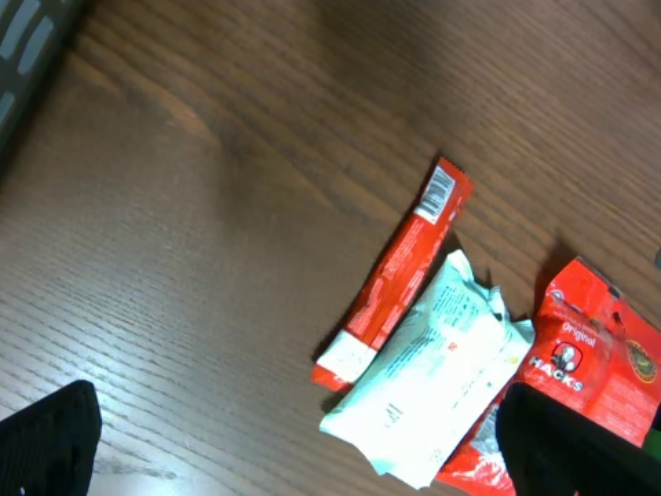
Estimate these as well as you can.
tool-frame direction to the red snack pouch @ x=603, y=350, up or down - down
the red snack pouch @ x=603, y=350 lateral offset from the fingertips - right 19.1 cm
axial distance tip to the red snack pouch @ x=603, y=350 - 14.8 cm
